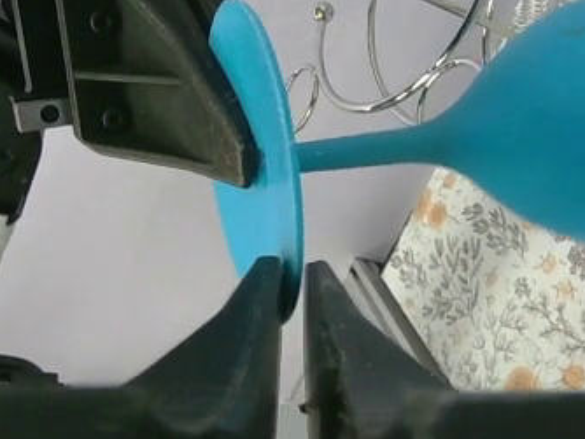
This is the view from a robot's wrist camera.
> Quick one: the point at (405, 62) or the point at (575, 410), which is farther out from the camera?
The point at (405, 62)
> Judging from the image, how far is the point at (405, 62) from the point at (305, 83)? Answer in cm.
About 11.3 cm
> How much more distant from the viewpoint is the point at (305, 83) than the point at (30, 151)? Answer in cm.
About 41.9 cm
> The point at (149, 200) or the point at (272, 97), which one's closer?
The point at (272, 97)
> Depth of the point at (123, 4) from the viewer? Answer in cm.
About 20.1 cm
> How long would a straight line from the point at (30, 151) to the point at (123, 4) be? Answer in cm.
About 13.4 cm
